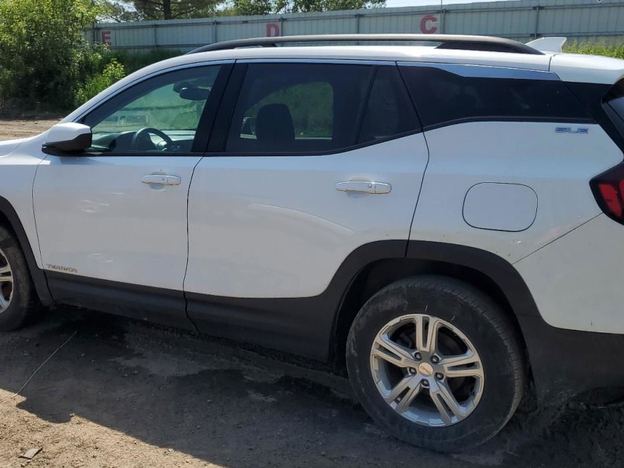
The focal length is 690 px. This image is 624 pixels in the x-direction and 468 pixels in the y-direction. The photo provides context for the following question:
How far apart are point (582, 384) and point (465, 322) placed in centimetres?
57

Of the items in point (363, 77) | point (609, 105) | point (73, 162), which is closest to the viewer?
point (609, 105)

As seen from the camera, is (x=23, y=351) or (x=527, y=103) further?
(x=23, y=351)

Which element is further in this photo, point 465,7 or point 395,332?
point 465,7

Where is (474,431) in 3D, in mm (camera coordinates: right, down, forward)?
(763, 932, 3198)

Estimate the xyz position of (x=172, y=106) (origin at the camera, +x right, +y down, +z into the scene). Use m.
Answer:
(-0.85, -0.77, 4.20)

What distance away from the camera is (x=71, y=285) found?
4436mm

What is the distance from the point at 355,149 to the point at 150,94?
1.54m

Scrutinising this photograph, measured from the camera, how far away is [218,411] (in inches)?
148

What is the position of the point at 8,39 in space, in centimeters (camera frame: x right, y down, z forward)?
(-1203, -769, 2753)

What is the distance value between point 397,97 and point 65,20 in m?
28.3

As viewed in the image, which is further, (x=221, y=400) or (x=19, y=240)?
(x=19, y=240)

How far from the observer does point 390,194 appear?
3.25 metres

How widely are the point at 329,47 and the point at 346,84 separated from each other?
0.34 m

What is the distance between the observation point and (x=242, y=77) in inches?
156

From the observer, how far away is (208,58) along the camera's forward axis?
13.4 feet

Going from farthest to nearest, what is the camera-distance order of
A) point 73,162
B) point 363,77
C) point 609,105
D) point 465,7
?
point 465,7 > point 73,162 > point 363,77 > point 609,105

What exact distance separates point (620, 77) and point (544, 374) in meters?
1.35

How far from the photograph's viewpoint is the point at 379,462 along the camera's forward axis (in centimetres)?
325

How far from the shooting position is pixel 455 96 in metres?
3.27

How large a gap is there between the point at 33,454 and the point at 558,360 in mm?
2524

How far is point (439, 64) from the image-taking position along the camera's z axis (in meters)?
3.34

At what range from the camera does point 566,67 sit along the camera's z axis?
10.1ft
